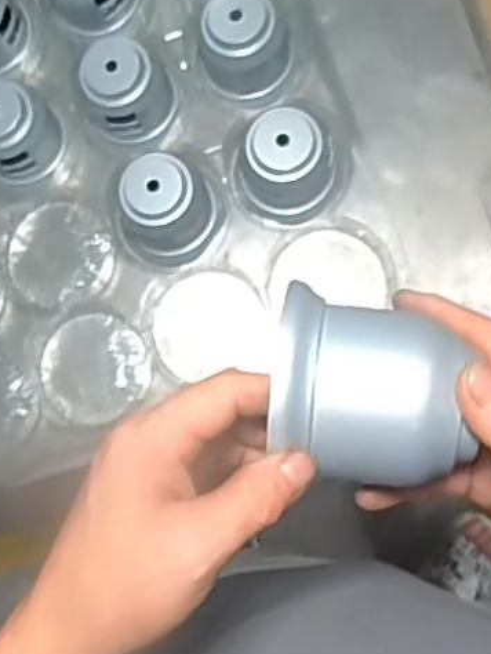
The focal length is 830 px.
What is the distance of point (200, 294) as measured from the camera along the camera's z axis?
71.8cm

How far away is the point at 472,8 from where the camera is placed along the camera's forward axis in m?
0.71

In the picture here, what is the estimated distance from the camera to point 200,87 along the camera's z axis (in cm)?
73.9

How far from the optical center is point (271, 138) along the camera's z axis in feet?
2.11

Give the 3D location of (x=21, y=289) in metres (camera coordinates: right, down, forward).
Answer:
(-0.204, -0.034, 0.741)

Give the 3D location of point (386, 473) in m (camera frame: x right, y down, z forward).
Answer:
(0.056, 0.059, 0.336)

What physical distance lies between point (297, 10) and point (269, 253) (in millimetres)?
210

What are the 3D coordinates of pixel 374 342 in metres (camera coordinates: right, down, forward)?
(0.051, 0.006, 0.337)

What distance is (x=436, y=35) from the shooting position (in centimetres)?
73.2

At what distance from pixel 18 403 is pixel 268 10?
38.7 centimetres

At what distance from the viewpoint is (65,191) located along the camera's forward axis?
75.3 cm

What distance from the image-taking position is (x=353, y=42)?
74.4 centimetres

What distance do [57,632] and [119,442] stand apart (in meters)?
0.07

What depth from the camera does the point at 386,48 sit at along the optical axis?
2.429 feet

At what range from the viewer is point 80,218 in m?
0.75
